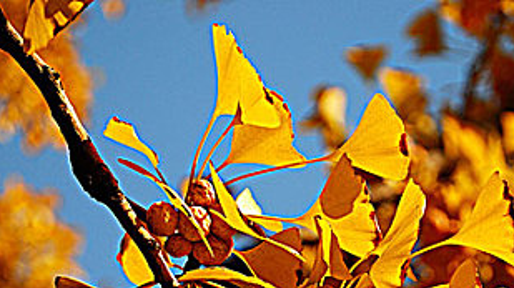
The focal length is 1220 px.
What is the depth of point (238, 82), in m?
0.666
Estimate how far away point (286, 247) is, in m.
0.675
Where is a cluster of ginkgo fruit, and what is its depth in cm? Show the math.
Location: (195, 230)
Edges: (157, 202), (232, 250)
Size in the image = √((232 - 157)² + (250 - 202)²) = 89 px
Real size ≈ 5.0 cm
Distance = focal length · real size / size in the image = 1220 · 5.0 / 89 = 68.5 cm
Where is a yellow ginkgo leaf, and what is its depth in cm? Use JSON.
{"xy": [398, 245], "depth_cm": 65.2}
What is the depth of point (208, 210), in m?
0.700
